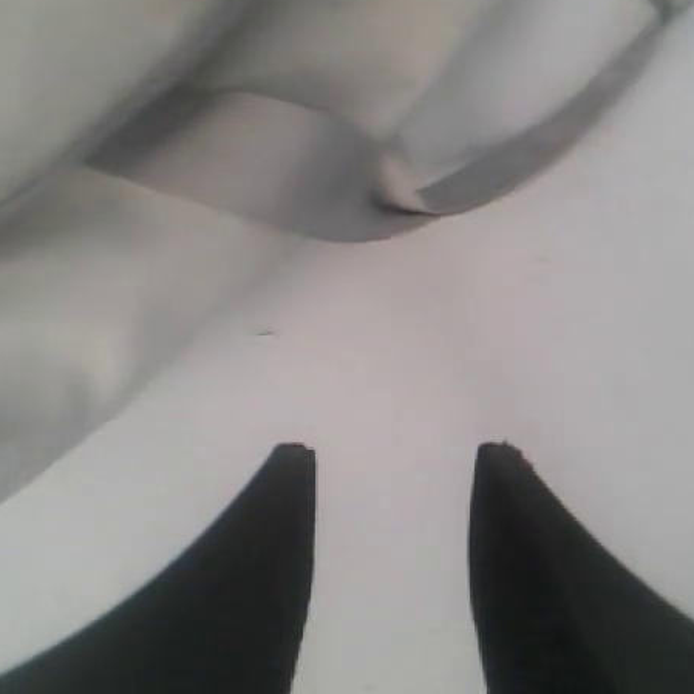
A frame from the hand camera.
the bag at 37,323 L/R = Left.
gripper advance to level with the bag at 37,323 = 3.3 inches.
